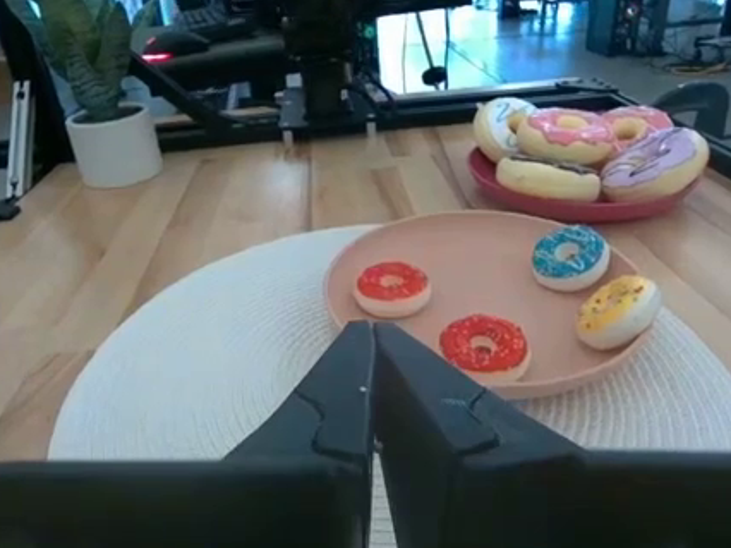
Would a ruler show the yellow donut at (620, 310) as wider than 7 centimetres?
no
What's nearer the camera in this picture, the yellow donut at (620, 310) or the blue donut at (555, 267)?
The yellow donut is nearer the lens.
distance camera the salmon-pink plate at (471, 246)
Use centimetres.
Around 41.6 centimetres.
